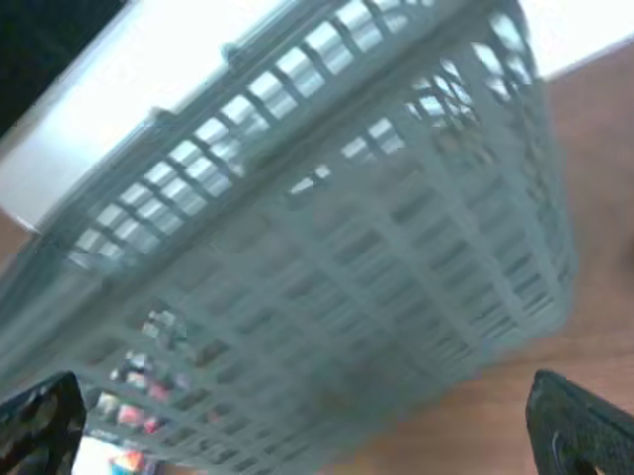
For this image, determine the depth of the point at (414, 312). In cm, please.
About 26.4 centimeters.

Find the distance between the point at (398, 453) and the camera. In cm, please.
33.7 centimeters from the camera.

The point at (15, 283) vs the point at (577, 70), which is nearer the lens?
The closer one is the point at (15, 283).

How far is the point at (476, 337) from me, looking through this camera? In cm, please.
Close to 30.4 centimeters.

Checking: how far is the point at (588, 352) from my camera right now? In cm, please.
The depth is 30.2 centimeters.

